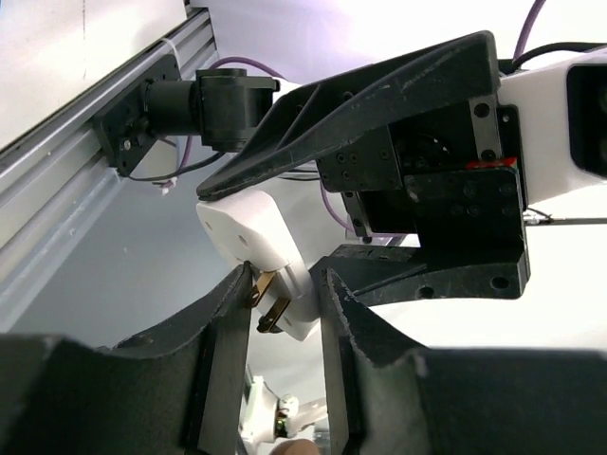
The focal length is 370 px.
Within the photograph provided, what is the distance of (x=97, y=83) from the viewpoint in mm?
364

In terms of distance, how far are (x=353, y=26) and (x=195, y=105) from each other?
1.143ft

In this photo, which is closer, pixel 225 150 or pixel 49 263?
pixel 49 263

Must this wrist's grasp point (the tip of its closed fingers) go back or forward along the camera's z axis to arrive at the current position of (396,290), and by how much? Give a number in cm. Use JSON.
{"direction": "forward", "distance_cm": 2.4}

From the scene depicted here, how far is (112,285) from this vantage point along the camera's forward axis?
388 millimetres

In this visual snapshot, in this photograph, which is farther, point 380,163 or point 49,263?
point 49,263

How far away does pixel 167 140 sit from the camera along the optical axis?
499 mm

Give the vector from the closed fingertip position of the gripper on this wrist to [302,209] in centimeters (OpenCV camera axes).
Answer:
(0.6, -7.4, 84.7)

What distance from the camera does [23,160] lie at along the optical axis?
27.6cm

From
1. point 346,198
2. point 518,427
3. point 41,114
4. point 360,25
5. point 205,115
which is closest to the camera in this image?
point 518,427

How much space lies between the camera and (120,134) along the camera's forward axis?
377 millimetres

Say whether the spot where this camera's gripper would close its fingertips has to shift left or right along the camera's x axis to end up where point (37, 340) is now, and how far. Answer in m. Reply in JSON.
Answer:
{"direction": "left", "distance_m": 0.018}

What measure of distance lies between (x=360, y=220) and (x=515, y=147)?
0.090m

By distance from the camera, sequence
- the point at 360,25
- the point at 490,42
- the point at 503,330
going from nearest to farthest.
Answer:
the point at 490,42 < the point at 360,25 < the point at 503,330

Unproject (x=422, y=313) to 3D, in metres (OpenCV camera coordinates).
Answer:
(0.408, 0.283, 1.255)

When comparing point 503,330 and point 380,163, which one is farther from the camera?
point 503,330

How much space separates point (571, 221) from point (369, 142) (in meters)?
0.602

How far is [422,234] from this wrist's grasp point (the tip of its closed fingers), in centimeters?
8.1

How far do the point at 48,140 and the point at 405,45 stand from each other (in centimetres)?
54.8

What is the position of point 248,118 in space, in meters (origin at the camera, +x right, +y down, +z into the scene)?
(-0.057, -0.118, 0.390)

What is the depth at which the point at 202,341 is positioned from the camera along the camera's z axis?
78 millimetres

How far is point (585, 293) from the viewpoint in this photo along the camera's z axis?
3.540 ft

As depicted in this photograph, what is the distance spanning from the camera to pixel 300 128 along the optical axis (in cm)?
16.2

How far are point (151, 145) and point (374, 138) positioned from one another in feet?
1.118

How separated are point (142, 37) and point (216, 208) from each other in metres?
0.401

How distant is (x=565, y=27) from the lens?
57.2 cm

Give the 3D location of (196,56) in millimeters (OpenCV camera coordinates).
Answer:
(-167, -276, 586)
